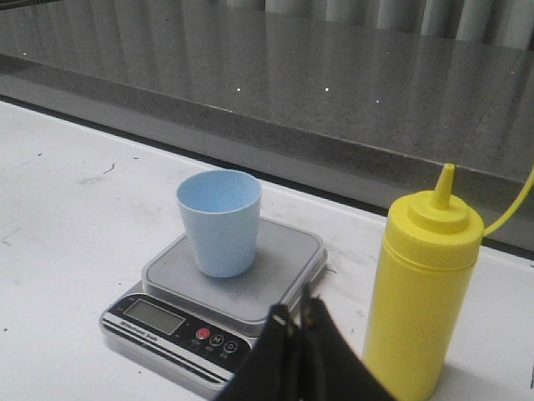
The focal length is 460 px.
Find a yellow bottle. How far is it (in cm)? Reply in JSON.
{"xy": [434, 232], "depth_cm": 28.7}
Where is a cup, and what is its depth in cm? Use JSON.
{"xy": [220, 200], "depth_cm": 43.2}
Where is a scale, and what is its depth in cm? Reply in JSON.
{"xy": [188, 325], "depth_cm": 40.3}
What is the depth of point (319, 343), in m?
0.090
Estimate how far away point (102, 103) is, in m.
0.750
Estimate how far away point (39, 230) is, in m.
0.548
